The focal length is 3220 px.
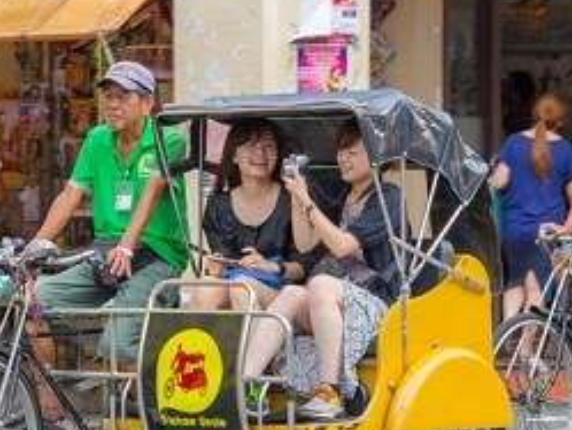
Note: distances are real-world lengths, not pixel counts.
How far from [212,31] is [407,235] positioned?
8.32m

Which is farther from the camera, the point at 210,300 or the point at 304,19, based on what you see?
the point at 304,19

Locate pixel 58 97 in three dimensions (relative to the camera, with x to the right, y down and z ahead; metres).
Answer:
(-1.66, -0.86, 23.58)

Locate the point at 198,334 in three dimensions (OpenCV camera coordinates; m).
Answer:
(-0.34, 0.46, 12.50)

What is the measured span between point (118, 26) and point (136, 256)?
6.94 m

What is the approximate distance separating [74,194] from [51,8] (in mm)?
6903

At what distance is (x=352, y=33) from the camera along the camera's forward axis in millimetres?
21581

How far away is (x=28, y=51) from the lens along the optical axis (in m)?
23.6

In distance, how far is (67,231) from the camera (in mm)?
22670

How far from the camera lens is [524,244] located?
21543 millimetres

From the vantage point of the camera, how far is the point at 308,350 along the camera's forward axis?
12653 mm

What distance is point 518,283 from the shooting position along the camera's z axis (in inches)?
862

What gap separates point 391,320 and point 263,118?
1.10 m

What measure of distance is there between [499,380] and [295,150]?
1.31 meters

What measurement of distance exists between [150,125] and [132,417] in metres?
1.62

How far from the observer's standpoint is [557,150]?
71.0 feet

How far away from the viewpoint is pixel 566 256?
1510cm

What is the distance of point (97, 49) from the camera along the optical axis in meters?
21.7

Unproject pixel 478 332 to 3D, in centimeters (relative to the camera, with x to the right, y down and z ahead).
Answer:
(79, 48, 1328)

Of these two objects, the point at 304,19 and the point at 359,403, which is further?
the point at 304,19
